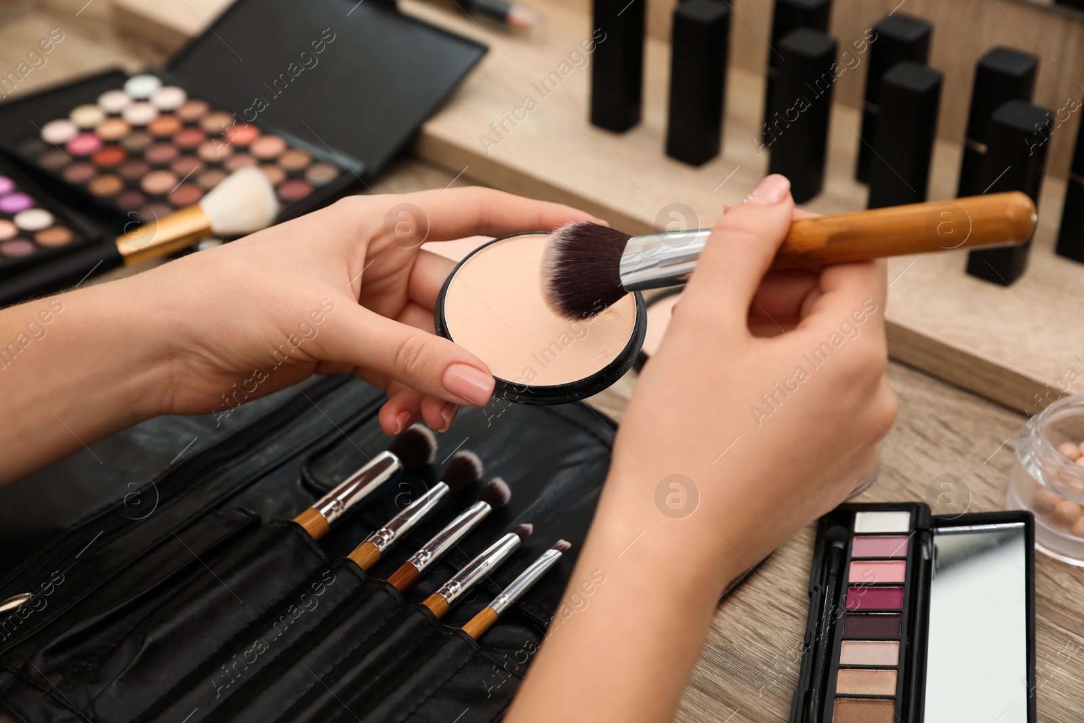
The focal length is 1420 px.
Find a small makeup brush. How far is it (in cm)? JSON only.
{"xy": [807, 243], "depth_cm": 45.9}
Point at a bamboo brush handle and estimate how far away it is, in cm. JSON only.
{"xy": [908, 230], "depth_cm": 43.8}
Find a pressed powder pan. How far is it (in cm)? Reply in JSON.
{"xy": [534, 330], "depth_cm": 54.1}
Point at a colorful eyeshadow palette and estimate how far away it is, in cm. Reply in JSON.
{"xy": [165, 152], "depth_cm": 76.2}
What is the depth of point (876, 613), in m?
0.527
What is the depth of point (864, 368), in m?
0.439
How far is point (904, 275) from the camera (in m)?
0.652
